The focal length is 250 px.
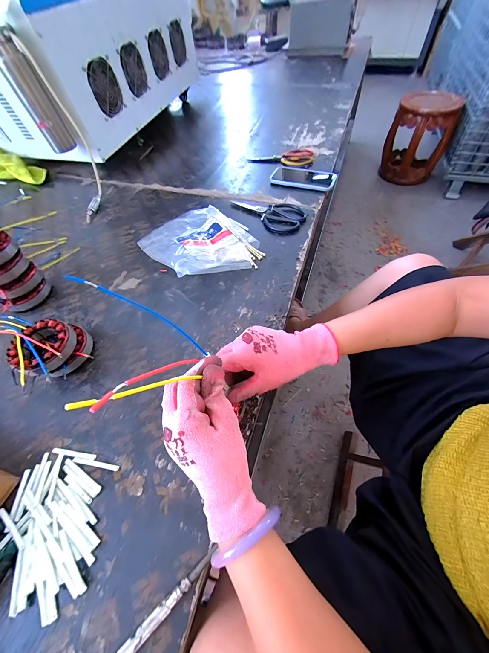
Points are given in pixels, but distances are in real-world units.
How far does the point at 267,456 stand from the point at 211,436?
0.707 m

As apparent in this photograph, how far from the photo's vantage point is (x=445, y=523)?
0.289 meters

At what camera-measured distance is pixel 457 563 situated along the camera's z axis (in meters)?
0.266

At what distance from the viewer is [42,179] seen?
0.777 m

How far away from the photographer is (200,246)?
526 mm

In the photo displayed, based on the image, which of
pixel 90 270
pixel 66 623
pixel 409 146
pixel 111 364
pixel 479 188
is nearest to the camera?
pixel 66 623

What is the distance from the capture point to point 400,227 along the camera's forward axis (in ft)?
4.401

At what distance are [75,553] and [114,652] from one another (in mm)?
97

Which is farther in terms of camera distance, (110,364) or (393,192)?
(393,192)

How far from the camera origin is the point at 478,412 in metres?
0.337

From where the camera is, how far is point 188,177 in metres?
0.750

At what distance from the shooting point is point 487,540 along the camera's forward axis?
23.2 centimetres

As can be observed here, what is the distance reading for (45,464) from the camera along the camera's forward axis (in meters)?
0.344

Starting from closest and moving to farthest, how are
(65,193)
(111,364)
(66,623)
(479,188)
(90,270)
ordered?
(66,623)
(111,364)
(90,270)
(65,193)
(479,188)

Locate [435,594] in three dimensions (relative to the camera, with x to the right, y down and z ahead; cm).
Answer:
(19.9, 27.9, 25.7)

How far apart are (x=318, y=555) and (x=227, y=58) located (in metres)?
2.131

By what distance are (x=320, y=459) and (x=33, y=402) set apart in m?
0.771

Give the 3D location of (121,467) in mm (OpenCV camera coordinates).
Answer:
(-161, 185, 338)

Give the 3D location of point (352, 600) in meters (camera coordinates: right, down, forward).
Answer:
(0.111, 0.280, 0.255)

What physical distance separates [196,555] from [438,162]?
6.531 feet

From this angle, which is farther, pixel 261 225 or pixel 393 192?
pixel 393 192

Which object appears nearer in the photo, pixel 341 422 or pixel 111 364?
pixel 111 364

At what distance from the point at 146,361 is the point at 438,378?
1.592 feet
